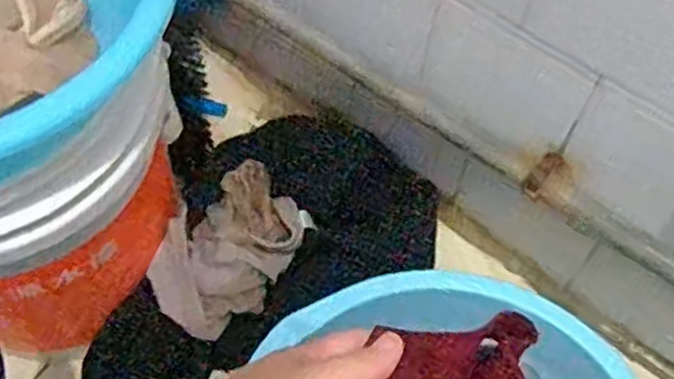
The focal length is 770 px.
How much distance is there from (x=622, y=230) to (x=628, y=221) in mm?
26

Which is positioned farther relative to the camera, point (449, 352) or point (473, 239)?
point (473, 239)

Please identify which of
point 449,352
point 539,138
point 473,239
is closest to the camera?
point 449,352

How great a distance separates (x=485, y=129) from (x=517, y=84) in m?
0.06

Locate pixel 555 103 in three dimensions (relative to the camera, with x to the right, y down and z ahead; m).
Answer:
(0.179, -0.070, 0.675)

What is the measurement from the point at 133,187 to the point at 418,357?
0.29 meters

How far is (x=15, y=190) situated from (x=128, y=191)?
11.0cm

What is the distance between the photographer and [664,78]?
0.59 metres

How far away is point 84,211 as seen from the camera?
544mm

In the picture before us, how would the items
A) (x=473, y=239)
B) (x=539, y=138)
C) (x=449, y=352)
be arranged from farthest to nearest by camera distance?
(x=473, y=239)
(x=539, y=138)
(x=449, y=352)

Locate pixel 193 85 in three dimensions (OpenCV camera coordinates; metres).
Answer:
(-0.183, -0.129, 0.964)

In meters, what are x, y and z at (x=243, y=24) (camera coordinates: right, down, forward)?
(-0.114, -0.193, 0.921)

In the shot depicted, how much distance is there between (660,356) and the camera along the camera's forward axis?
0.81 m

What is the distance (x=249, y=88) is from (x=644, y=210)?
0.49 m

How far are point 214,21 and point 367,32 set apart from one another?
9.96 inches

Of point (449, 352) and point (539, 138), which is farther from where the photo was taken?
point (539, 138)

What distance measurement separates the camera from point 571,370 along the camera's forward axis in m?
0.71

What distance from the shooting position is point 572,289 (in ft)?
2.74

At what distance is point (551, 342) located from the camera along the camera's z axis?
0.73m

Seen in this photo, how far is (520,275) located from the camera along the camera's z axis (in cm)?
86.3

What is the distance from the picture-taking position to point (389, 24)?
74.4cm

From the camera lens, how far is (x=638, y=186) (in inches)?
26.06
